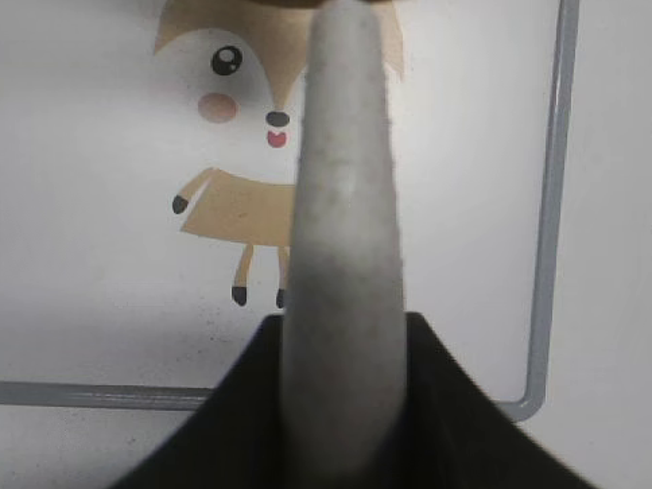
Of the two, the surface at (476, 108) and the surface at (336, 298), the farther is the surface at (476, 108).
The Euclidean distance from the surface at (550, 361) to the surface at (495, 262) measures 45 mm.
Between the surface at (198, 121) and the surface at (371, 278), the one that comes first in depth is the surface at (371, 278).
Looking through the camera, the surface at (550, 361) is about 254 mm away.
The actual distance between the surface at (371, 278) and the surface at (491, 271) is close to 167 mm.
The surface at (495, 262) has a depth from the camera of 246 mm.
